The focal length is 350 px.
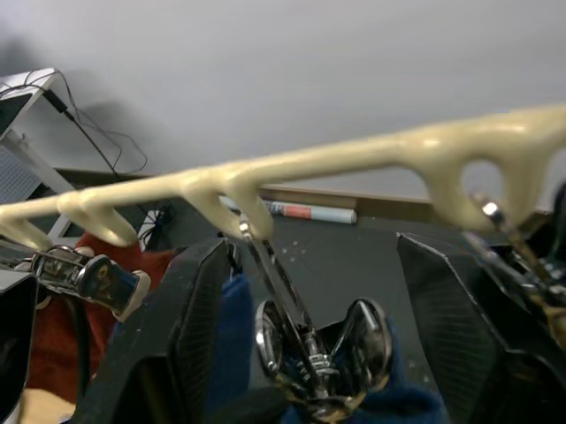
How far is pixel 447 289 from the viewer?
0.243 ft

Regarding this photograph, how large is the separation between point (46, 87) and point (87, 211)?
3.343 ft

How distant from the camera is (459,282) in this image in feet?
0.228

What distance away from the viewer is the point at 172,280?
0.244ft

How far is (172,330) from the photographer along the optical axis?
0.203 feet

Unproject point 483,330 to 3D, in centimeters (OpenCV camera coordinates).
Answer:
(3.6, 2.1, 6.2)

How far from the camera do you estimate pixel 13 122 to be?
0.877 meters

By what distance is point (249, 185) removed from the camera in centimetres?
9.0

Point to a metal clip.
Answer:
(324, 354)

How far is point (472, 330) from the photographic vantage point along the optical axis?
6.5 centimetres

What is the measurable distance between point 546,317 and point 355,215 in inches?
37.54

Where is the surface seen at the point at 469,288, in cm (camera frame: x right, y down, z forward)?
(3.6, 1.5, 6.7)

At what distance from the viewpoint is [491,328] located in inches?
2.39
